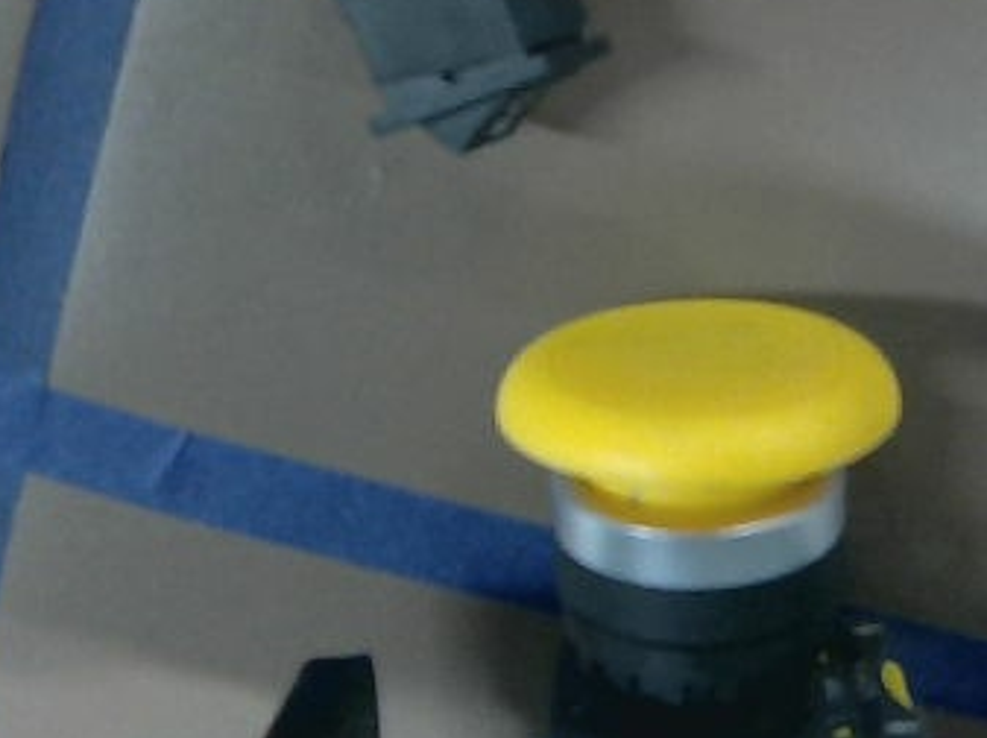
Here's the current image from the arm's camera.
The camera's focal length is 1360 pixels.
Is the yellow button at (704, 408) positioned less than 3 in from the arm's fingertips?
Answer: Yes.
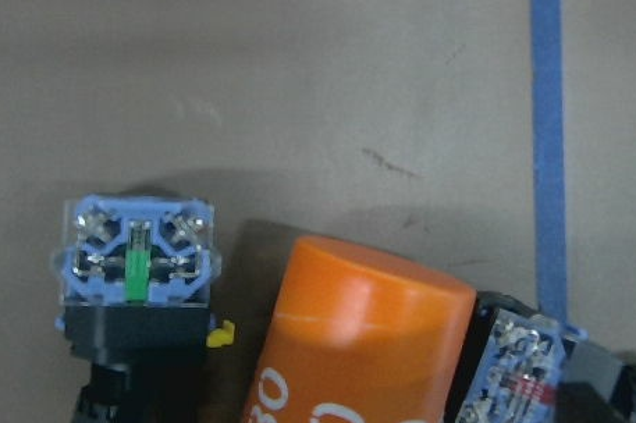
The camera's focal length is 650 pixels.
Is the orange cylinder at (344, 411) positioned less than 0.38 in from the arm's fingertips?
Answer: No.
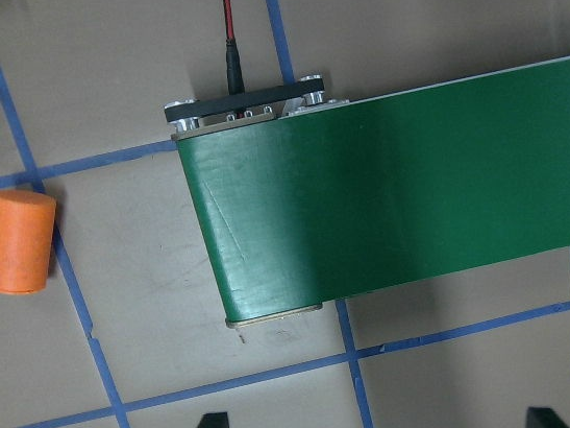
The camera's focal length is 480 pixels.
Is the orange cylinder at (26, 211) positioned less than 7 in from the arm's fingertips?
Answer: No.
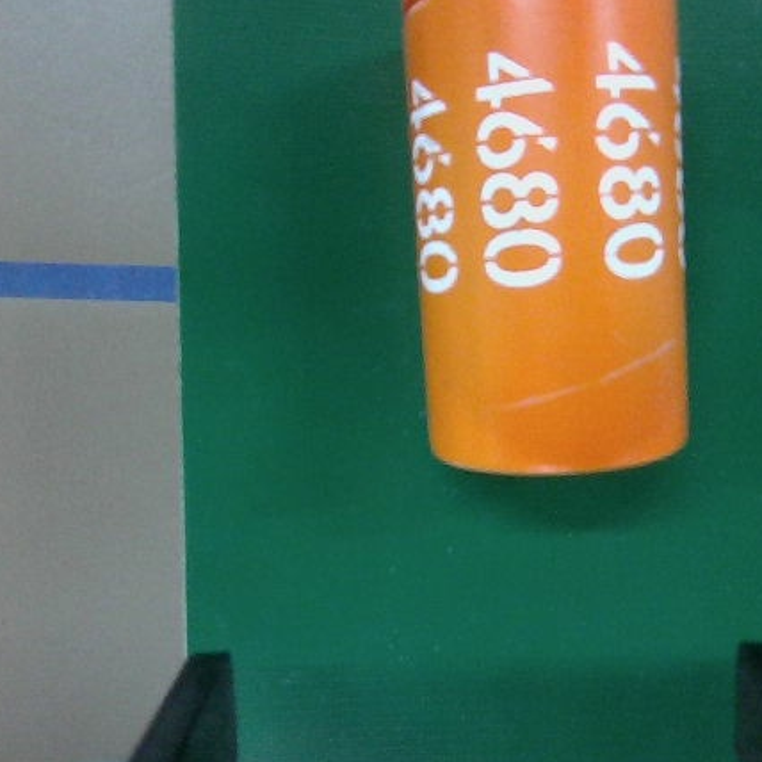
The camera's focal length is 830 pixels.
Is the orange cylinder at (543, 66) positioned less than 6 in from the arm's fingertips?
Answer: Yes.
